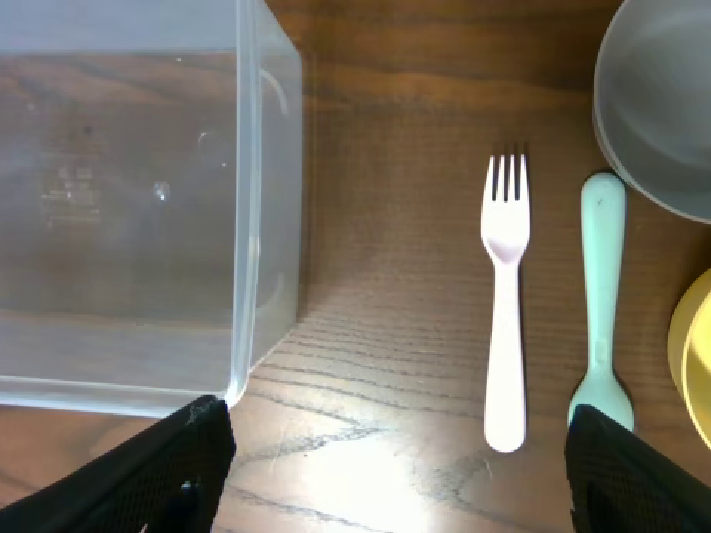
the container located at (x=111, y=150) separation from fingertips = 27.5 cm
end effector lateral offset to the white fork located at (x=507, y=227) = right 6.0 cm
fingertip-to-pale green spoon located at (x=599, y=393) lateral offset = right 11.0 cm
the white fork located at (x=507, y=227) axial distance ahead of gripper = 17.1 cm
